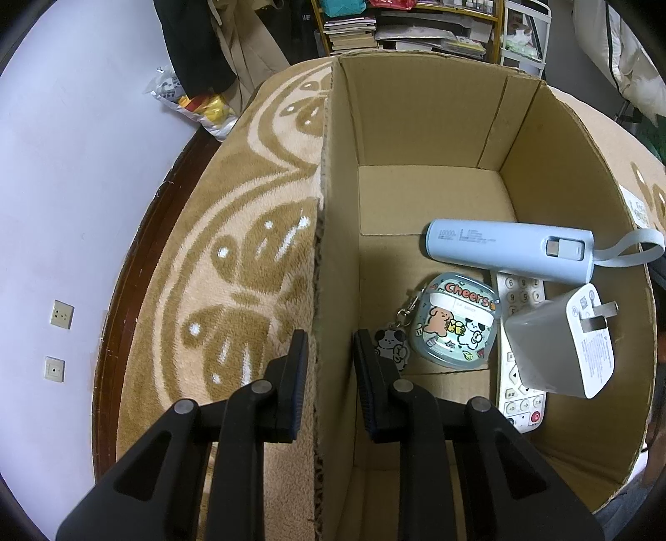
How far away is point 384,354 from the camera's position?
15.8 centimetres

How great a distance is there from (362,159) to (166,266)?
0.232 meters

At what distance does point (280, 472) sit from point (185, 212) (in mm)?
288

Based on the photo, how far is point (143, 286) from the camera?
83.9 centimetres

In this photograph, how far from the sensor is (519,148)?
14.3cm

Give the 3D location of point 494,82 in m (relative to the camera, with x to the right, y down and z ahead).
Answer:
(0.107, -0.123, 0.106)

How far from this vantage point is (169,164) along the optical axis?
86.8 cm

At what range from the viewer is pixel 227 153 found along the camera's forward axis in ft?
0.964

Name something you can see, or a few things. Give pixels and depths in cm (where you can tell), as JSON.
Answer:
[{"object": "cardboard box", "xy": [334, 257]}, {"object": "cartoon earbud case", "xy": [453, 321], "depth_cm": 13.4}, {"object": "blue power bank", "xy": [507, 249], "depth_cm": 11.5}, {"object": "grey charger plug", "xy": [562, 346]}, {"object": "white remote", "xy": [520, 374], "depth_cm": 12.0}]

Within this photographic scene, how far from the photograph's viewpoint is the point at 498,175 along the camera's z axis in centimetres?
18.5

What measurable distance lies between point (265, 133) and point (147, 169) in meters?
0.830

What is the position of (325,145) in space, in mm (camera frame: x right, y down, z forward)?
(-1, -46, 85)

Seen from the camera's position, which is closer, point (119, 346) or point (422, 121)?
point (422, 121)

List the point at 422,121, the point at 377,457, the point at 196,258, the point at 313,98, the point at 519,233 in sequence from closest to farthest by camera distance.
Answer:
the point at 519,233 → the point at 377,457 → the point at 422,121 → the point at 196,258 → the point at 313,98

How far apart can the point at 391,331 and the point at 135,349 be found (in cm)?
26.8

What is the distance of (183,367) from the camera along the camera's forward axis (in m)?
0.197

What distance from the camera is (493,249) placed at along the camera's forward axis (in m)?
0.122

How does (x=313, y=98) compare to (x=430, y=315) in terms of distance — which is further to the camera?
(x=313, y=98)
